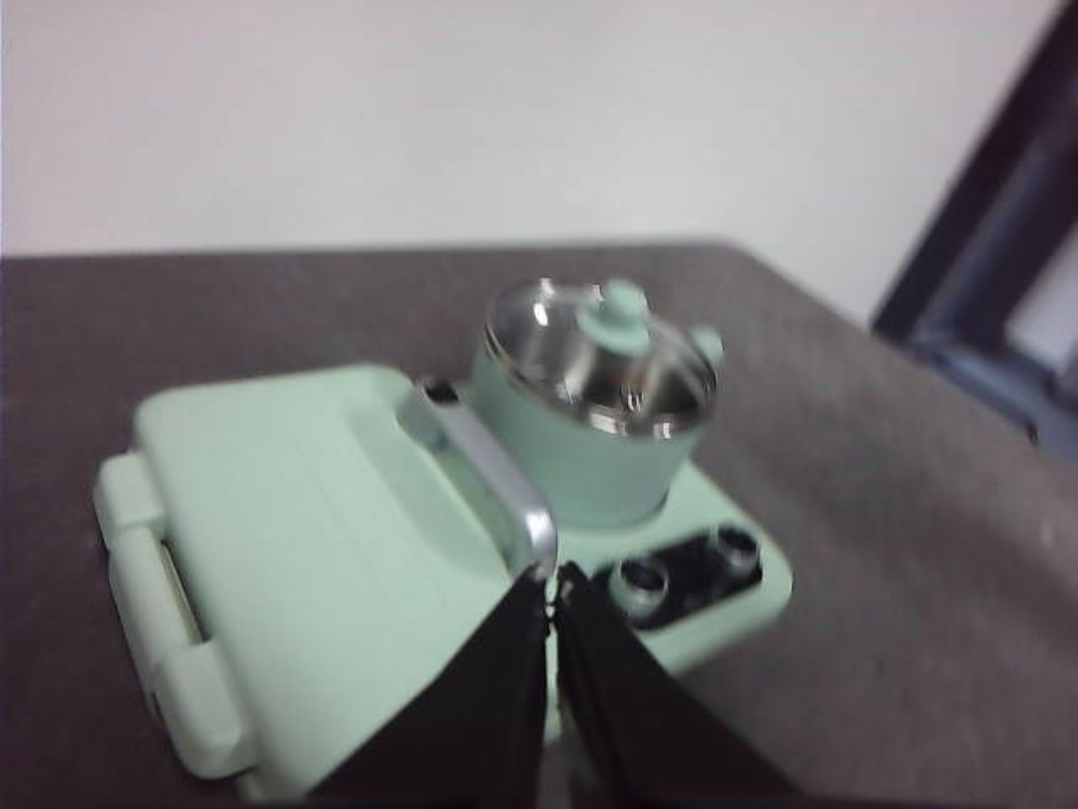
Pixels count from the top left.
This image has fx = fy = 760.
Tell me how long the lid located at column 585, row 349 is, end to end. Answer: I'd guess 15.6 cm.
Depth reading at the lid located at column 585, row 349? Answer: About 47.7 cm from the camera.
